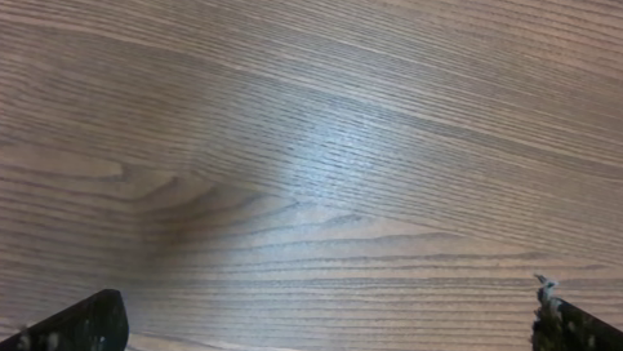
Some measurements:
> What is the range offset of the point at (x=369, y=314) behind the point at (x=111, y=27)?
A: 0.049 m B: 0.086 m
A
> Depth of the point at (x=604, y=16) from the viewer?
A: 0.238 m B: 0.384 m C: 0.620 m D: 1.000 m
B
> How far off is the point at (x=475, y=275) from the point at (x=111, y=27)?
A: 0.362 m B: 0.681 m
A
> How far away from the viewer does the point at (x=365, y=320) sit?
A: 0.564 m B: 1.385 m C: 0.359 m D: 0.884 m
C
